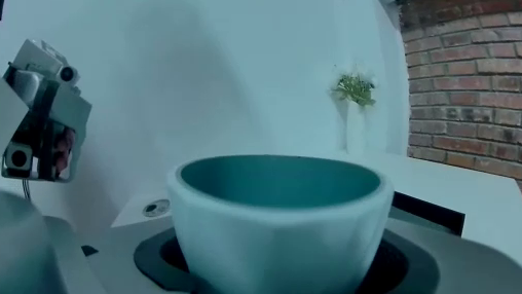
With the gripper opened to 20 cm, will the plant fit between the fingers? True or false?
True.
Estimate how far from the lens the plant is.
47.5 cm.
